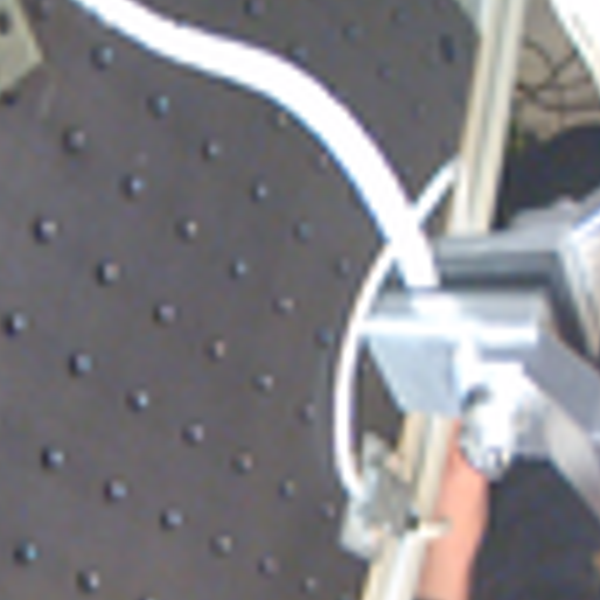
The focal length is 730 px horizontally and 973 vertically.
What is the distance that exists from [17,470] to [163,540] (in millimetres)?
60

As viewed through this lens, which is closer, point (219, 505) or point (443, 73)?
point (219, 505)

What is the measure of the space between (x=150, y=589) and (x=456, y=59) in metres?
0.252

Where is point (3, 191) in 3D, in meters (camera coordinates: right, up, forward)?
(-0.092, 0.026, 0.215)

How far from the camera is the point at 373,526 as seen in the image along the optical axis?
1.042 ft

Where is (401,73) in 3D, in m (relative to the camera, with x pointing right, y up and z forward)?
(0.049, 0.081, 0.342)

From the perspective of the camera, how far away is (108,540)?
24.0 cm

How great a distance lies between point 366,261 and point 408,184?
0.041 m

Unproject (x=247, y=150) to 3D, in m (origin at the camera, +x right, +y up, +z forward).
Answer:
(-0.020, 0.044, 0.280)

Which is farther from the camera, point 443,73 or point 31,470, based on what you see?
point 443,73

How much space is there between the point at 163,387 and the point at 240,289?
0.043 meters

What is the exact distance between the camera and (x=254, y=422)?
0.283m

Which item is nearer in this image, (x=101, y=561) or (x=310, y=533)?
(x=101, y=561)

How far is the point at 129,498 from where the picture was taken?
0.246 meters

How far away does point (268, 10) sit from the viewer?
28.7 centimetres

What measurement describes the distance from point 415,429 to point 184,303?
0.476 ft

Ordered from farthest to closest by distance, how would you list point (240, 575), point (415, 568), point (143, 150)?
point (415, 568) > point (240, 575) > point (143, 150)

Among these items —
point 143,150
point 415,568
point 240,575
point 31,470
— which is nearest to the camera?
point 31,470

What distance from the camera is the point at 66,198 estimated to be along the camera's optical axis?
0.230 metres

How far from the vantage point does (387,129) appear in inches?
13.23

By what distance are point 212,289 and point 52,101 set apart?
0.261 ft

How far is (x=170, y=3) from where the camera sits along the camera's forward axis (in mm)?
256

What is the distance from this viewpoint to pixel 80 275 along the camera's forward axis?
0.234 meters
